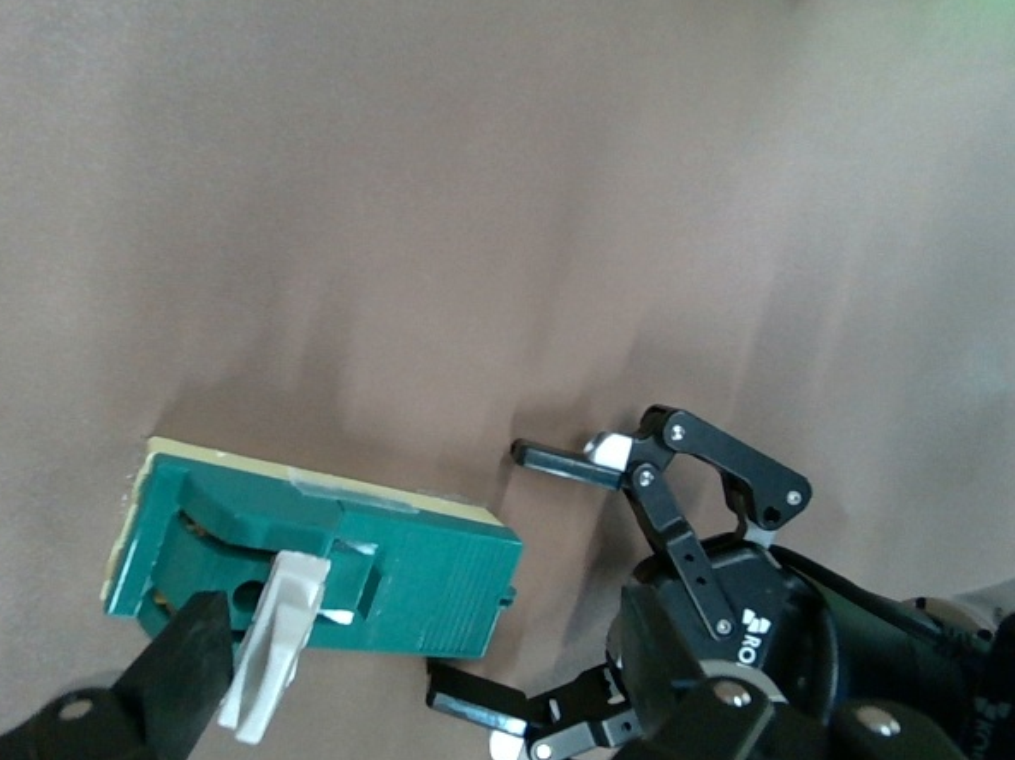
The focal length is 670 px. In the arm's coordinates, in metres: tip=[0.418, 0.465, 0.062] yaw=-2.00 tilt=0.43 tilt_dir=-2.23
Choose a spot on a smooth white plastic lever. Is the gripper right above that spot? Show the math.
Smooth white plastic lever: at (286, 611)
Going straight down, the gripper lands at: (382, 536)
Gap right in the image ≈ -0.035 m
Gap up in the image ≈ 0.008 m (measured parallel to the ground, though from here the point appears below the landing spot)
Image right, in the arm's axes = (cos(yaw), sin(yaw)) = (cos(-2.00), sin(-2.00)) = (-0.416, -0.909)
Image up, in the arm's axes = (-sin(yaw), cos(yaw)) = (0.909, -0.416)
Move = gap right * image right + gap up * image up = -0.035 * (-0.416, -0.909) + 0.008 * (0.909, -0.416) = (0.022, 0.028) m
New position = tip + move = (0.418, 0.465) + (0.022, 0.028) = (0.440, 0.493) m
Distance to move = sqrt(0.022^2 + 0.028^2) = 0.036 m
Lined up (within 0.02 m)? 0.036 >= 0.02, so no
